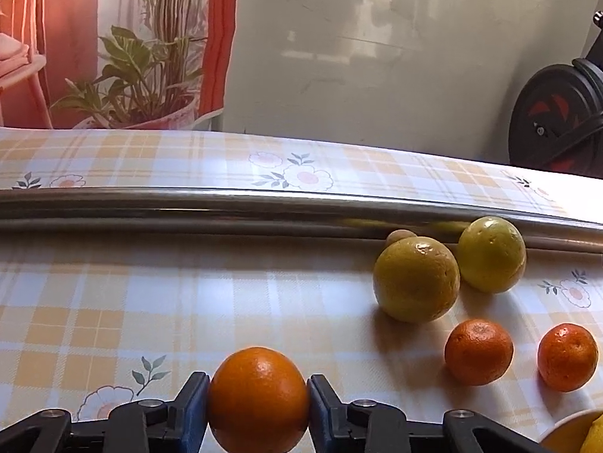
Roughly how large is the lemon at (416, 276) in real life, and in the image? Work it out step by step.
Real size ≈ 4.4 cm
Opposite edges: (416, 236), (416, 322)
Size in the image = 322 - 236 = 86 px
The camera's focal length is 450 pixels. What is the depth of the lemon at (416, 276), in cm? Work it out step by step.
Distance from the camera = focal length * real size / size in the image = 450 * 4.4 / 86 = 23.0 cm
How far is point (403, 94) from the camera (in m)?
1.32
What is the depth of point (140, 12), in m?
0.74
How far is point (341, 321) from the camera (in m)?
0.23
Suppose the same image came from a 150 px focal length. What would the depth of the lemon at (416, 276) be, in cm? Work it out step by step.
Distance from the camera = focal length * real size / size in the image = 150 * 4.4 / 86 = 7.7 cm
